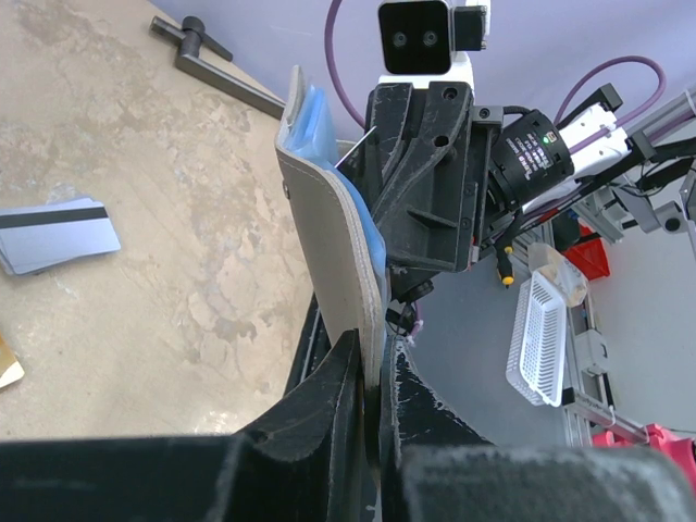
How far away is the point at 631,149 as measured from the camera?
455mm

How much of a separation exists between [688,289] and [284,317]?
270.4cm

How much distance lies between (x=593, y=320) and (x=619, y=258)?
17.78 inches

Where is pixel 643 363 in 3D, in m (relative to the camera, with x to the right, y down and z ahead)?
(1.657, 0.578, 2.439)

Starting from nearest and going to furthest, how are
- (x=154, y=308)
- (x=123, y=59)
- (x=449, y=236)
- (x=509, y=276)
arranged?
(x=449, y=236)
(x=154, y=308)
(x=123, y=59)
(x=509, y=276)

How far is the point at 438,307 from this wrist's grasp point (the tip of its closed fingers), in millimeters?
607

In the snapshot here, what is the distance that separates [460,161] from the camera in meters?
0.246

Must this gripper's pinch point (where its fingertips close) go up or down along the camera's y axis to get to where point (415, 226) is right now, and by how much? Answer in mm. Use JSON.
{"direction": "up", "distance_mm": 42}

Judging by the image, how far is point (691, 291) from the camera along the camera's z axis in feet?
7.841

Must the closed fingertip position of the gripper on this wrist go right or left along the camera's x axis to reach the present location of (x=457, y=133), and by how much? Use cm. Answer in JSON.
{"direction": "right", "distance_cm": 4.7}

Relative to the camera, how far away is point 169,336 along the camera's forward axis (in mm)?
479

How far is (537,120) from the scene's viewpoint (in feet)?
1.030

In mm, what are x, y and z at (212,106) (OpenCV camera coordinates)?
(-183, -212, 663)

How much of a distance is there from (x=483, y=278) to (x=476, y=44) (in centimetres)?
63.1

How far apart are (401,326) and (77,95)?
47.2 centimetres

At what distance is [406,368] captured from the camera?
107mm

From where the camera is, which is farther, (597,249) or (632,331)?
(597,249)

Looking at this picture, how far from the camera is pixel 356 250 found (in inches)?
5.03

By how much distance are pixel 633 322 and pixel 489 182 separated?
9.197ft

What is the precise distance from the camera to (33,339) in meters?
0.413

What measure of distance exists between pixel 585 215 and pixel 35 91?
1307 mm

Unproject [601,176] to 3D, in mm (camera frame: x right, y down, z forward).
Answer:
(287, -95, 499)

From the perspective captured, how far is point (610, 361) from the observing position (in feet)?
8.526

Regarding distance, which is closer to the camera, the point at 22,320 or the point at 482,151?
the point at 482,151

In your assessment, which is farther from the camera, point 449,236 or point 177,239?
point 177,239

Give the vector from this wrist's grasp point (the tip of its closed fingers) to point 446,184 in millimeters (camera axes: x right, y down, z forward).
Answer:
(44, -67, 98)

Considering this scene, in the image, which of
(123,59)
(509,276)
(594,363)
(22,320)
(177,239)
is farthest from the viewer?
(594,363)
